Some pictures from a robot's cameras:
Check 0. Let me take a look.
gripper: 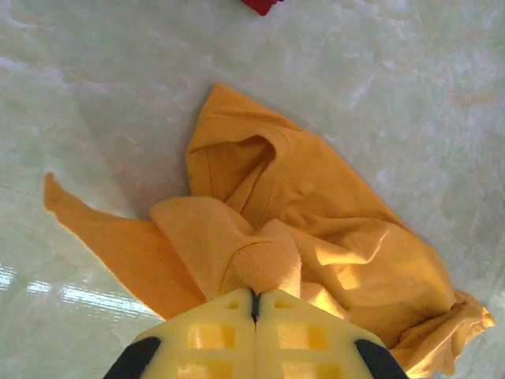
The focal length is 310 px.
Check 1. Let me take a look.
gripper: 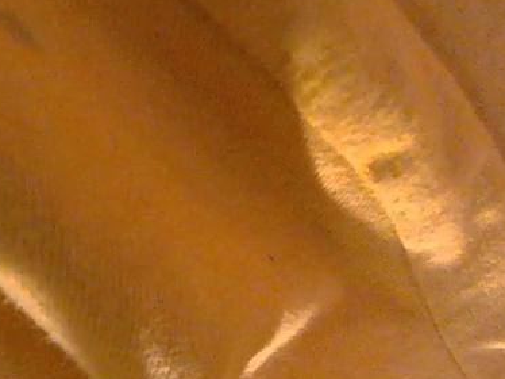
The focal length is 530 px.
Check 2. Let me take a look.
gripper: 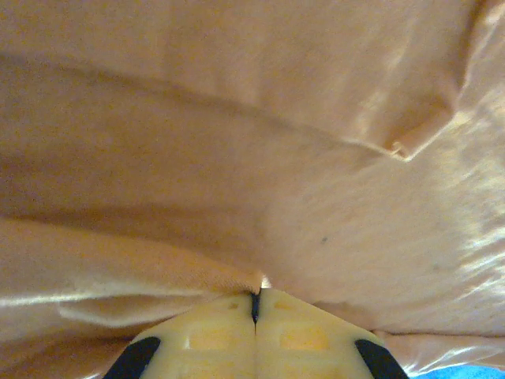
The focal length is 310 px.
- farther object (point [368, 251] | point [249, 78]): point [368, 251]
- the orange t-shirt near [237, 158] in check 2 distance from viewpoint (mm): 113
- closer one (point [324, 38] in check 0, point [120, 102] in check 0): point [120, 102] in check 0
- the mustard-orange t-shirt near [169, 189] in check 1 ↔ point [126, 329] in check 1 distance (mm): 21
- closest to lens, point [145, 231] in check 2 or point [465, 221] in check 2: point [145, 231] in check 2
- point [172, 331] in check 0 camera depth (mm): 67
